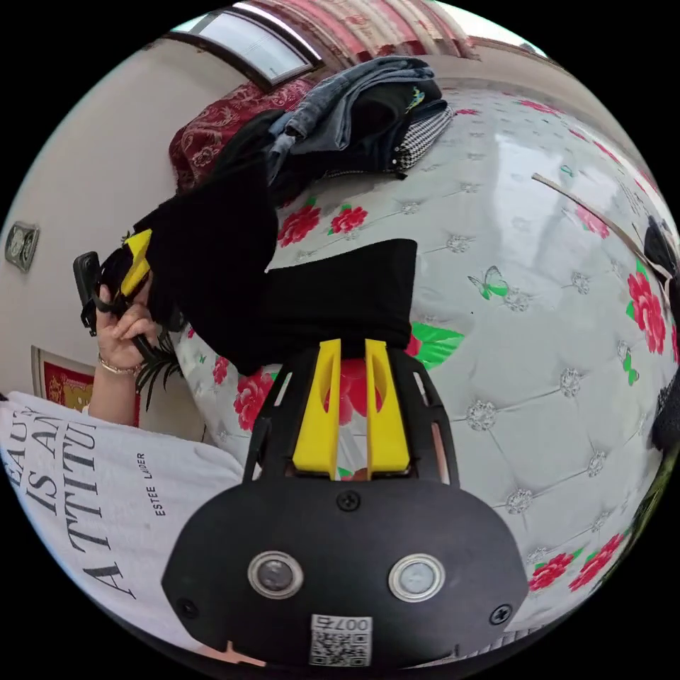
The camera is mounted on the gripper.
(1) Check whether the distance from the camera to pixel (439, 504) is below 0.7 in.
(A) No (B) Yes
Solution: A
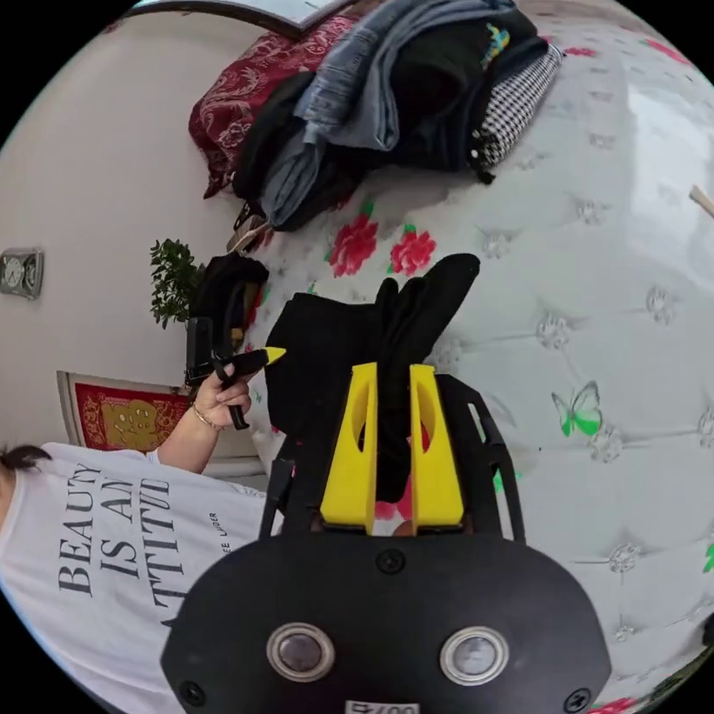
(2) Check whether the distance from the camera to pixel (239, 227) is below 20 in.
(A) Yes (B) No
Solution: B
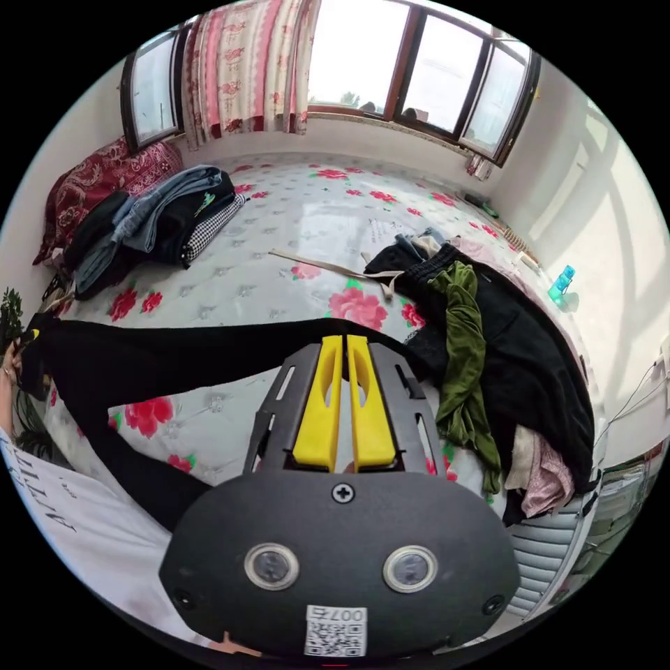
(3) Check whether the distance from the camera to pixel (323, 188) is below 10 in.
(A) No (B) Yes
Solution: A
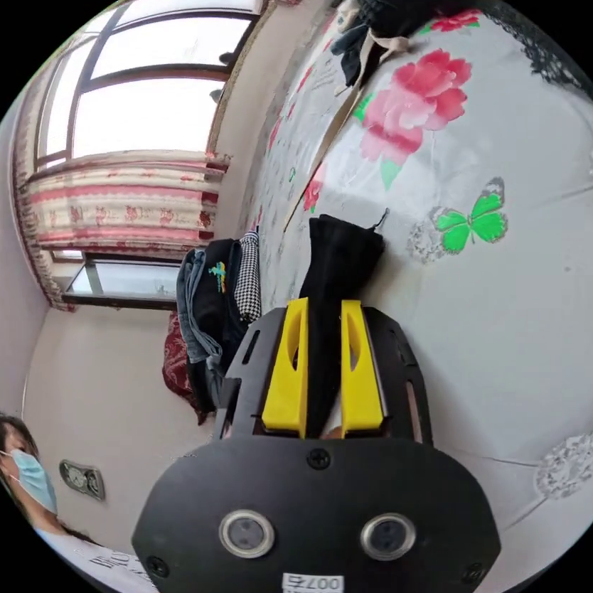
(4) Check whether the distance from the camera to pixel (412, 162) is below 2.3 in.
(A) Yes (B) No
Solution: B
